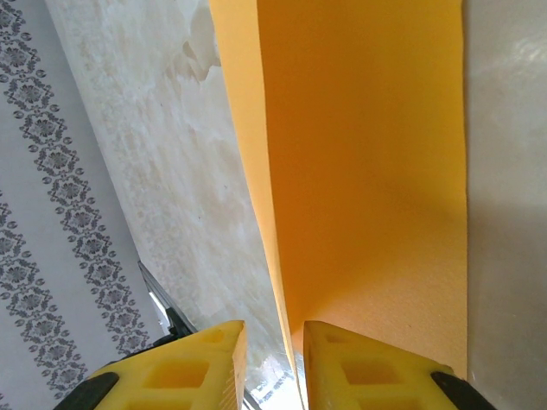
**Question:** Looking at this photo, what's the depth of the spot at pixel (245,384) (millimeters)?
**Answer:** About 310 mm

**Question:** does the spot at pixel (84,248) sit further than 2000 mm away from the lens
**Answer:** No

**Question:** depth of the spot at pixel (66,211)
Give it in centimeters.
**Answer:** About 63.1 cm

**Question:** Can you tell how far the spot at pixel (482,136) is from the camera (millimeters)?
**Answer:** About 69 mm

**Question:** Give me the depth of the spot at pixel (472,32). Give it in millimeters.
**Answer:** About 64 mm

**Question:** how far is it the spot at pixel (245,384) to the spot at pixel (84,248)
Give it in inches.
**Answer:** About 19.5 in

